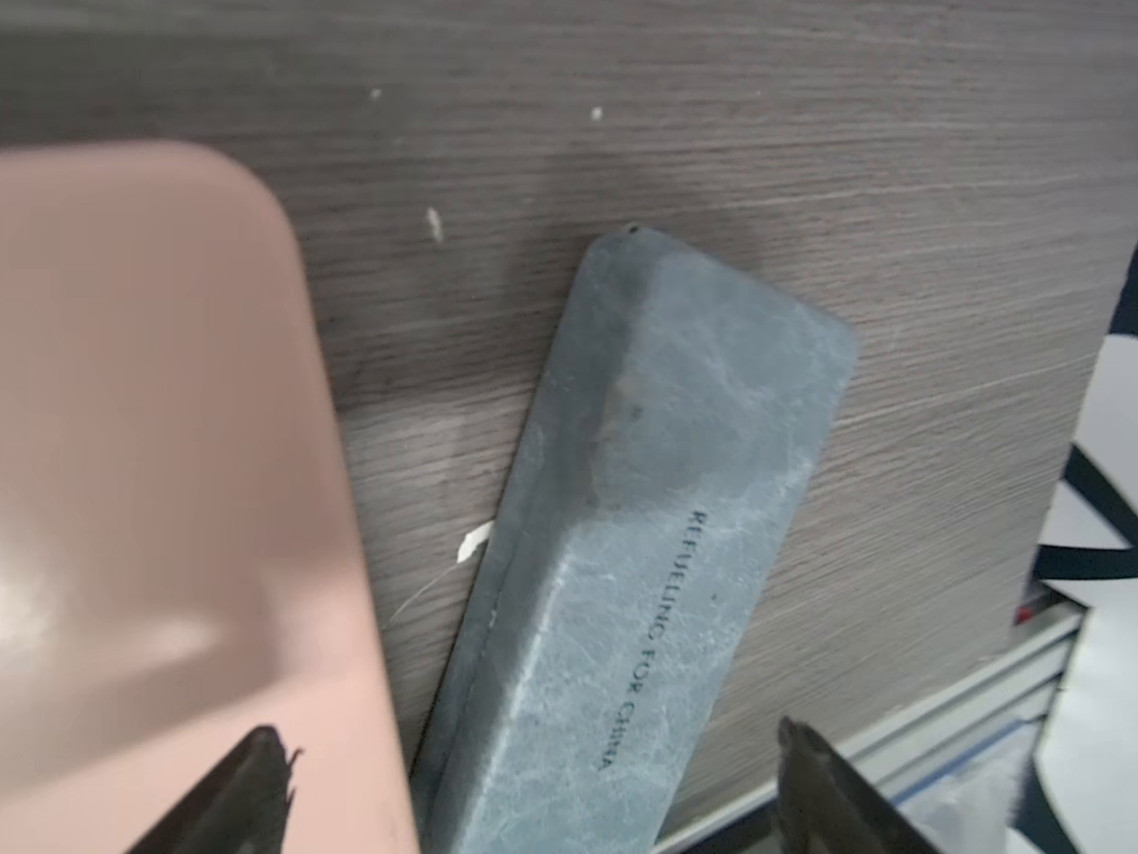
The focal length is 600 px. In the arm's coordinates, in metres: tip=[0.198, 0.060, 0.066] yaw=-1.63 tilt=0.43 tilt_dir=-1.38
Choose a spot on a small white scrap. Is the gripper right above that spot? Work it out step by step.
Small white scrap: pixel (477, 534)
Spot straight below the gripper: (456, 551)
Error right in the image: about 0.006 m
Error up in the image: about 0.002 m
Image right, in the arm's axes = (cos(yaw), sin(yaw)) = (cos(-1.63), sin(-1.63)) = (-0.059, -0.998)
Image up, in the arm's axes = (-sin(yaw), cos(yaw)) = (0.998, -0.059)
Move = error right * image right + error up * image up = 0.006 * (-0.059, -0.998) + 0.002 * (0.998, -0.059) = (0.002, -0.006) m
Goal = tip + move = (0.198, 0.060) + (0.002, -0.006) = (0.200, 0.054) m
Length of the move = sqrt(0.002^2 + (-0.006)^2) = 0.006 m
Lined up (within 0.02 m)? 0.006 < 0.02, so yes
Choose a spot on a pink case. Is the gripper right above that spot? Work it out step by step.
Pink case: pixel (34, 482)
Spot straight below the gripper: (456, 551)
Error right in the image: about -0.061 m
Error up in the image: about 0.046 m
Image right, in the arm's axes = (cos(yaw), sin(yaw)) = (cos(-1.63), sin(-1.63)) = (-0.059, -0.998)
Image up, in the arm's axes = (-sin(yaw), cos(yaw)) = (0.998, -0.059)
Move = error right * image right + error up * image up = -0.061 * (-0.059, -0.998) + 0.046 * (0.998, -0.059) = (0.050, 0.058) m
Goal = tip + move = (0.198, 0.060) + (0.050, 0.058) = (0.248, 0.118) m
Length of the move = sqrt(0.050^2 + 0.058^2) = 0.077 m
Lined up (within 0.02 m)? 0.077 >= 0.02, so no
